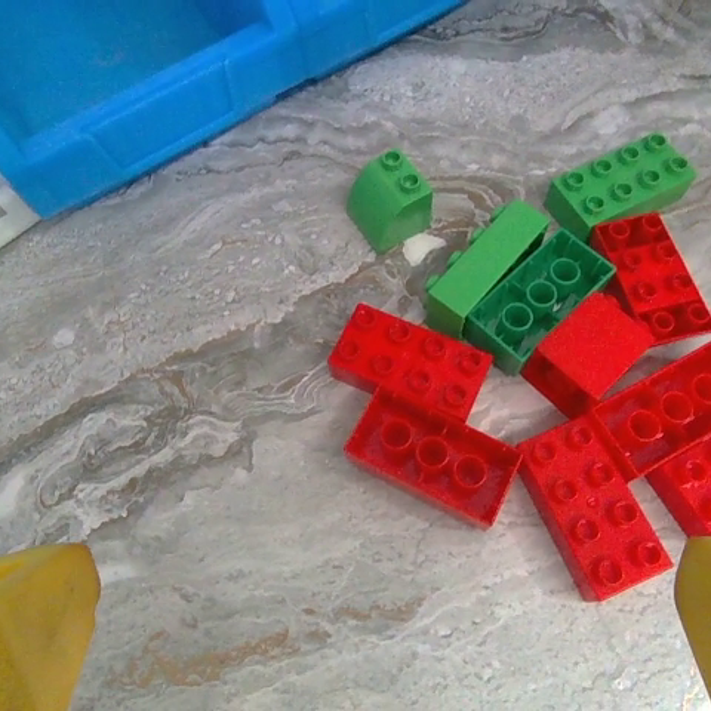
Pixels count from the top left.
Question: how far forward along the gripper's pointing direction is the small green brick located at (x=391, y=199) relative to the finger tips
Answer in cm.
Answer: 20.6 cm

Question: In the gripper's own coordinates, how far up or down is the blue bin located at (x=79, y=95) from its approach axis, in cm?
Answer: up by 6.4 cm

Question: Question for the scene: gripper goes 40 cm ahead in its facing direction — is the green plastic brick located at (x=566, y=270) still beyond it?
Answer: no

